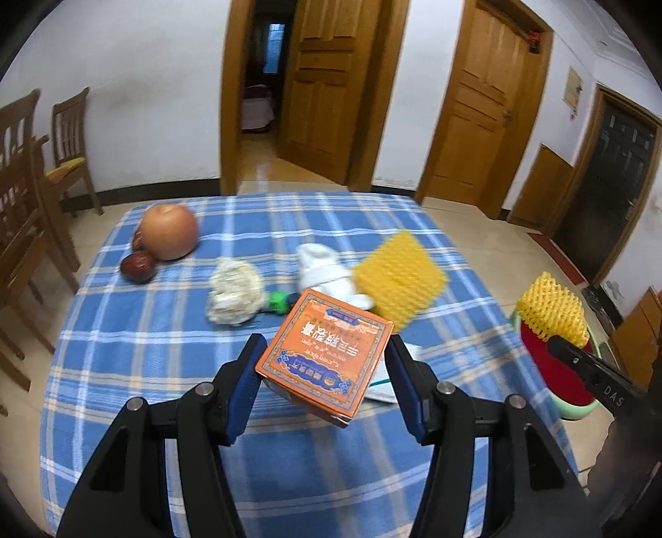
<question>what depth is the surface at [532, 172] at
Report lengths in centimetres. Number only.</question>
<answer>164</answer>
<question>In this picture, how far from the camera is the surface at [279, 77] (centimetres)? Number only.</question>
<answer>291</answer>
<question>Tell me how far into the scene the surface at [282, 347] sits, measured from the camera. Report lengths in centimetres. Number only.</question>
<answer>10</answer>
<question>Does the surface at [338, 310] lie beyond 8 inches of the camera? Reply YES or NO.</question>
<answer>NO</answer>
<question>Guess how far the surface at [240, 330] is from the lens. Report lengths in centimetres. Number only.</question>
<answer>22</answer>
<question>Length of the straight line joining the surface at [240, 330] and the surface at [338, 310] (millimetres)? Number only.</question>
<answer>140</answer>
